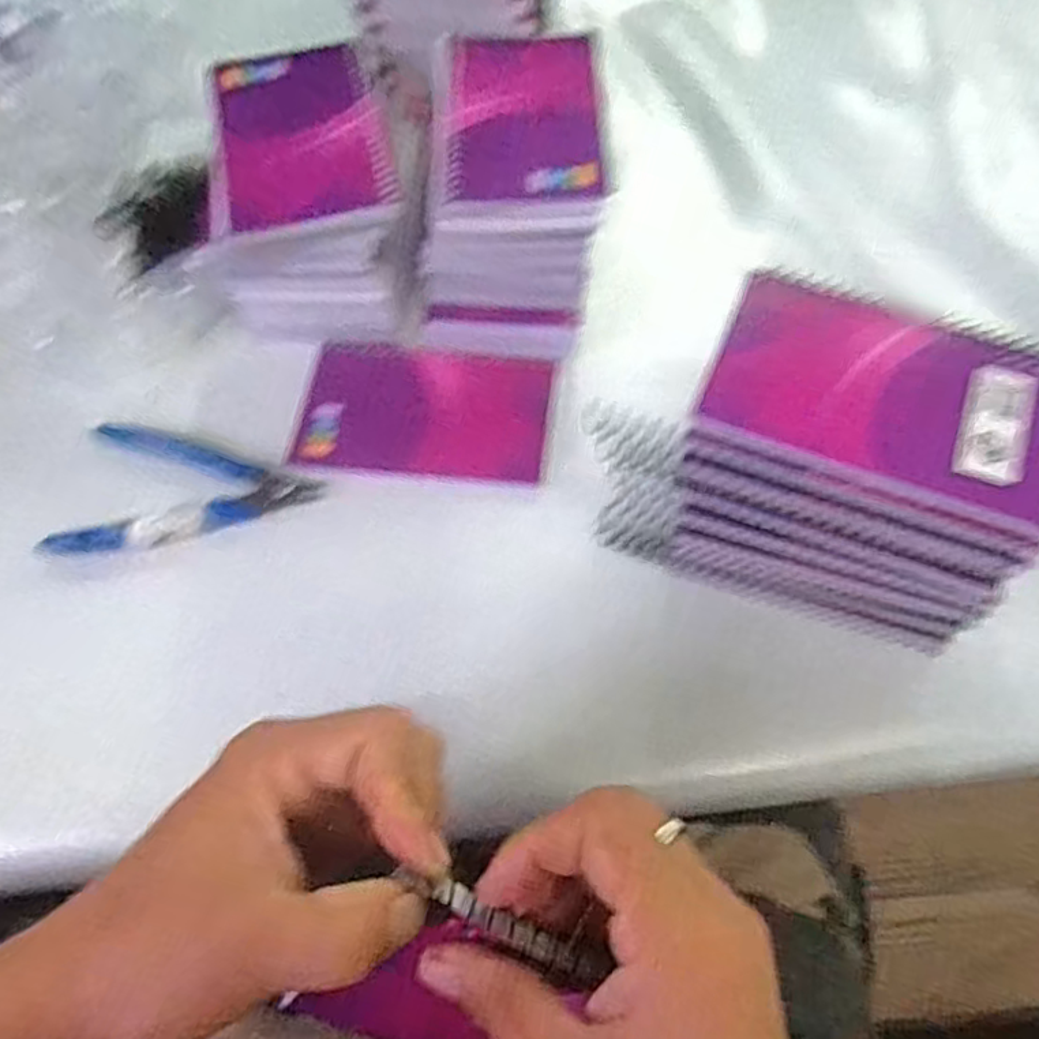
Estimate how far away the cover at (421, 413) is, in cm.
40.5
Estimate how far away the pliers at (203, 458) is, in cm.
37.7
